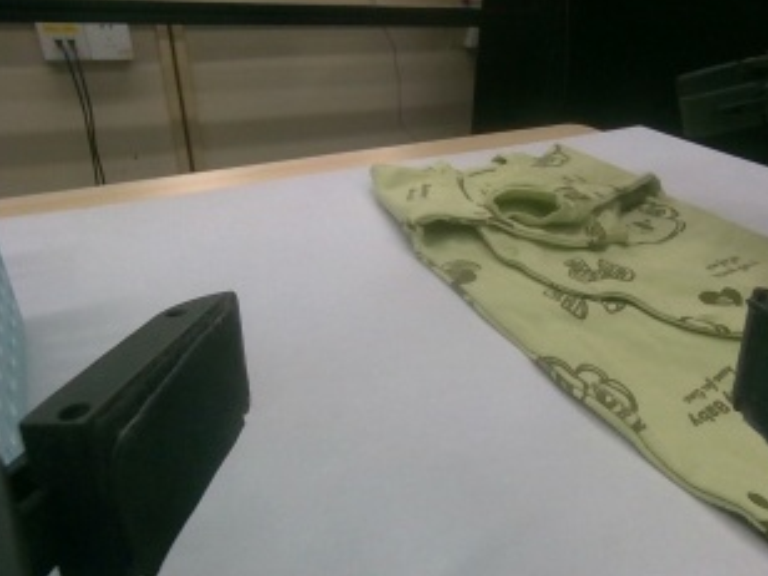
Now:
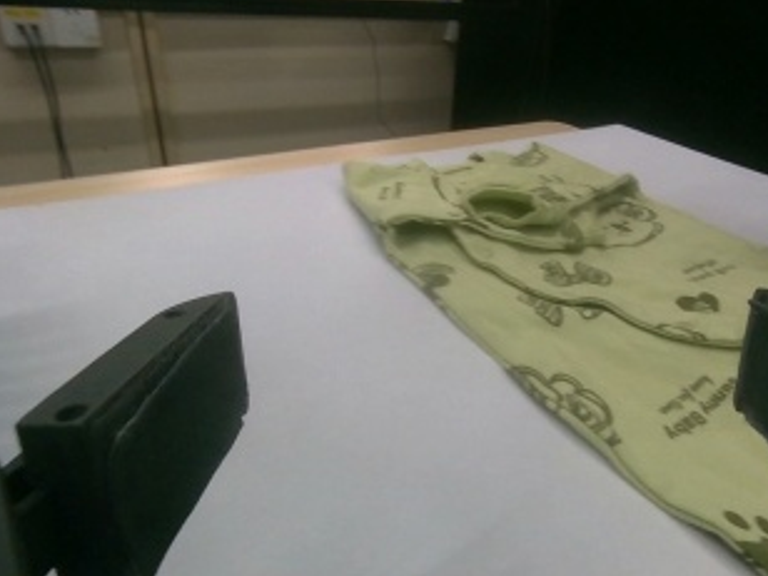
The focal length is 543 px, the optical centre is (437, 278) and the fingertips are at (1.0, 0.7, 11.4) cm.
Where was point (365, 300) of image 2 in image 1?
[394, 296]
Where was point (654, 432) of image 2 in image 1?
[678, 419]
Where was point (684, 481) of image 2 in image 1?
[708, 465]
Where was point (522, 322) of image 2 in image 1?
[548, 316]
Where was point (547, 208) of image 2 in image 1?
[570, 207]
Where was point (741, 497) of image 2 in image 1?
[764, 480]
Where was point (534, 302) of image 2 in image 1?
[560, 297]
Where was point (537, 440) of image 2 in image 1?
[562, 427]
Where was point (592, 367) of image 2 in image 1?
[616, 358]
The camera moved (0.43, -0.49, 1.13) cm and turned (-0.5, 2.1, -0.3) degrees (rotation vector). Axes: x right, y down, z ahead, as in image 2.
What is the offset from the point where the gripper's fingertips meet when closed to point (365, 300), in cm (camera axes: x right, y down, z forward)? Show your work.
Same point in image 1: (394, 296)
Lens distortion: small
With the camera's turn undone = (394, 296) rotated by (0.5, -2.1, 0.3) degrees = (374, 291)
Parallax in x = 374 - 365 = 9 px, too small to triangulate
Depth ≈ 28.8 cm
Right of the camera = (x - centre x) · depth / focal length = (365 - 437) · 28.8 / 543 = -3.8 cm
Down from the camera = (y - centre y) · depth / focal length = (300 - 278) · 28.8 / 543 = 1.2 cm
Offset = (right, down, depth) - fingertips = (-3.8, 1.2, 28.8) - (1.0, 0.7, 11.4) = (-4.8, 0.5, 17.4) cm
Between the fingers? no
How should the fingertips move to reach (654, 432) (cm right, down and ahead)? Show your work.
Same point in image 1: (678, 419)
Lens distortion: small
With the camera's turn undone = (678, 419) rotated by (0.5, -2.1, 0.3) degrees = (653, 413)
Parallax in y = 413 - 432 = -19 px
Pixels from centre = 413 - 278 = 135 px
Depth = (focal length · move down - pixels from centre · move ahead) / parallax = (543 · (-0.49) - 135 · 1.13) / (-19) = (-266.07 - 152.55) / (-19) = -418.62 / (-19) = 22.0 cm
Right of the camera = (x - centre x) · depth / focal length = (654 - 437) · 22.0 / 543 = 8.8 cm
Down from the camera = (y - centre y) · depth / focal length = (432 - 278) · 22.0 / 543 = 6.2 cm
Offset = (right, down, depth) - fingertips = (8.8, 6.2, 22.0) - (1.0, 0.7, 11.4) = (7.8, 5.5, 10.6) cm
Between the fingers? no
